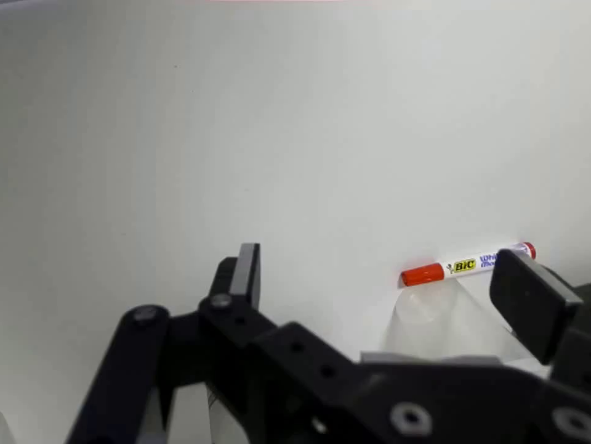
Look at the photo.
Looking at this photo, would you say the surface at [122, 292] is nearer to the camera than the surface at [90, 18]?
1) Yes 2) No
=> 2
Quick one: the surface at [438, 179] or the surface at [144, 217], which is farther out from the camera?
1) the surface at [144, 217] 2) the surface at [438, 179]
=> 2
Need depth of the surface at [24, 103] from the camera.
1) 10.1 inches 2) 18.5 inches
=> 1
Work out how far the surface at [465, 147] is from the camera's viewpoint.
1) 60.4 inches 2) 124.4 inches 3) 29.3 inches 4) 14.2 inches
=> 4
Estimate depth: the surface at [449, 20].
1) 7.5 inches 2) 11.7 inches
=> 2
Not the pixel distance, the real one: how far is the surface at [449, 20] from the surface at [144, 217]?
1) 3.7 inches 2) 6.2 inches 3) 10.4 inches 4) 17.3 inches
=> 3
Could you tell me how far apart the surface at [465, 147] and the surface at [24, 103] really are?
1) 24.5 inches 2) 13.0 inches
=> 2
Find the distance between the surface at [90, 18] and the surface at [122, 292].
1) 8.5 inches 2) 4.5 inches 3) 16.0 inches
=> 1
